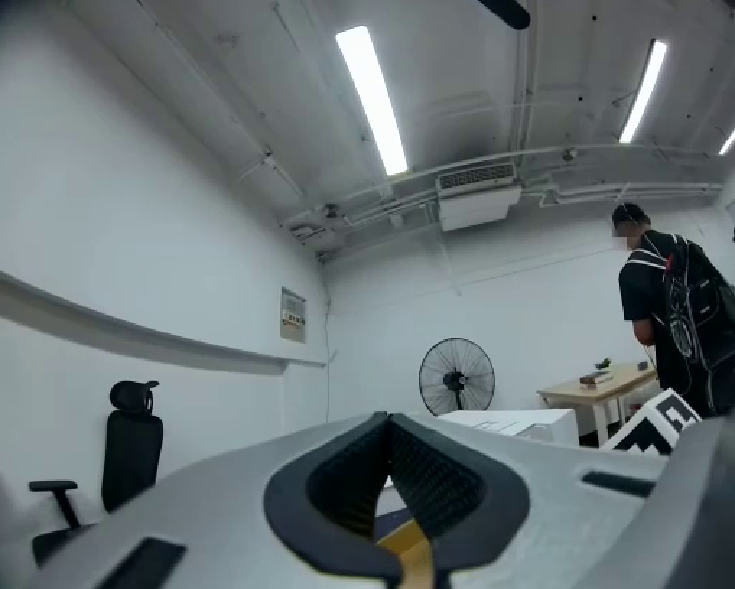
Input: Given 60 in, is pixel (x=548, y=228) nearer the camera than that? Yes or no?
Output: No
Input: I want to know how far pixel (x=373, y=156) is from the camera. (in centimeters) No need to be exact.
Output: 213 cm
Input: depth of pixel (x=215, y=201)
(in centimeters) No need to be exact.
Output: 168 cm
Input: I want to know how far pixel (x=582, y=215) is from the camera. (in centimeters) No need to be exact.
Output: 229 cm
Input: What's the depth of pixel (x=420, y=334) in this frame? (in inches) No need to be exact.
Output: 104 in
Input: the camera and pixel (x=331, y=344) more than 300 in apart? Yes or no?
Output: No
